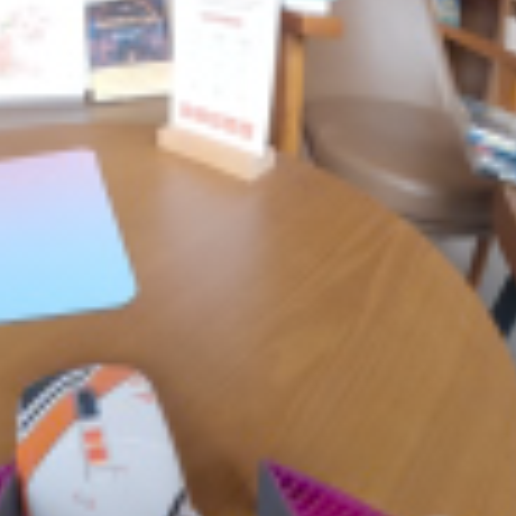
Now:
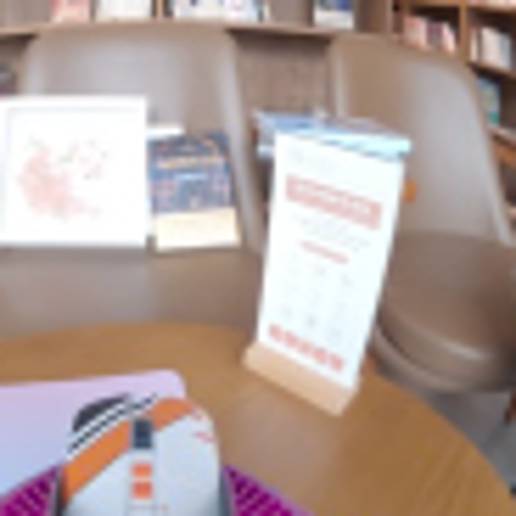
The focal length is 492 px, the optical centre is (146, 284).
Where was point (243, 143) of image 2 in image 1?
hidden
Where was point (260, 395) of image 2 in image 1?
[174, 166]
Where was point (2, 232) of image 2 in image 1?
out of view
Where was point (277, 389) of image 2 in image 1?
[191, 163]
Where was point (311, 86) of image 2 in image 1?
out of view
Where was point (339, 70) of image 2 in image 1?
out of view
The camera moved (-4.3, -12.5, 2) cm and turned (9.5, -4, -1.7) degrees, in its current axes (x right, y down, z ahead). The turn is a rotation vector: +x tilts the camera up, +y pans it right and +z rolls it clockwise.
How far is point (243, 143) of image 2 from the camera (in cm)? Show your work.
In image 1: hidden, so can't triangulate
Estimated depth ≈ 89.7 cm
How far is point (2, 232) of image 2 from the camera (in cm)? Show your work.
In image 1: out of view, so can't triangulate
Estimated depth ≈ 86.3 cm
